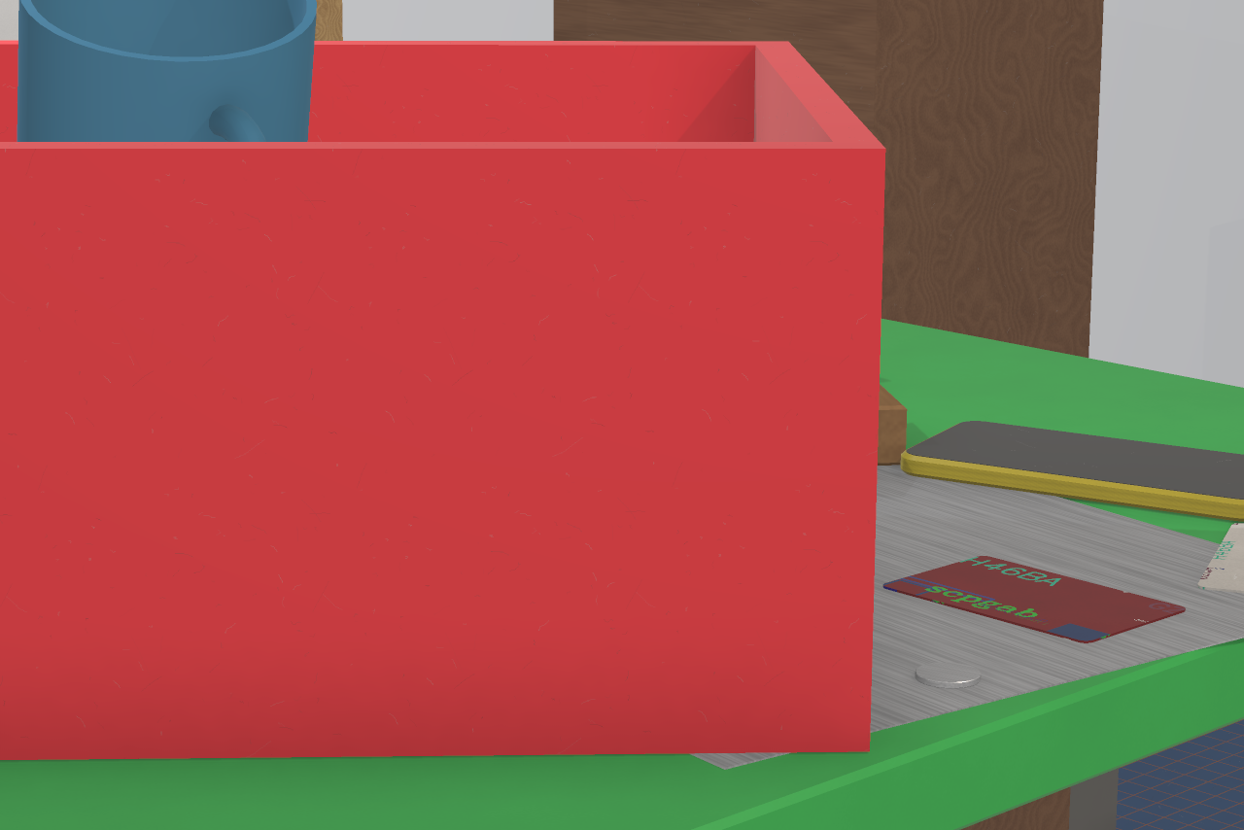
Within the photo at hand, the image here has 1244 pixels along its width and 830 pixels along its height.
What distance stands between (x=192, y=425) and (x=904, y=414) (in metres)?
0.41

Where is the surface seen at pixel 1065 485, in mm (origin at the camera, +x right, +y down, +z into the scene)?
(163, 26, 1132)

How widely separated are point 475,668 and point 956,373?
53.6cm

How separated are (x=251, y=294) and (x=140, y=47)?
183mm

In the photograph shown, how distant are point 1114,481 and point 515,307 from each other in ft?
1.21

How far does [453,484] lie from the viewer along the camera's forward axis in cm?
83.7

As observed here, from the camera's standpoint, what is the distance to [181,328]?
0.82 m

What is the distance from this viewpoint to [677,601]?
2.780ft

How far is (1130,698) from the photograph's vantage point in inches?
36.68

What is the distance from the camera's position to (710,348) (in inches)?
32.74

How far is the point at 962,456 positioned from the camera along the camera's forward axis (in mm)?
1161

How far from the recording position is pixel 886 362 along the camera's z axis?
4.482 ft

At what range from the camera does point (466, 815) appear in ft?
2.66

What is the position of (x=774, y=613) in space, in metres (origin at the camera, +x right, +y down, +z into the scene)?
(0.042, 0.055, 0.849)

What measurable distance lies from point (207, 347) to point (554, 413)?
9.5cm

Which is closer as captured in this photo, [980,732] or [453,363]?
[453,363]

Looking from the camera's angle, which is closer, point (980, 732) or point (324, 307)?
point (324, 307)

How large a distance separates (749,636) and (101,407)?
0.617 ft

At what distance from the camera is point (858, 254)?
0.83 meters

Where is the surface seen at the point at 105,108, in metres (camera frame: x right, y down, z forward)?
(-0.151, -0.089, 0.896)
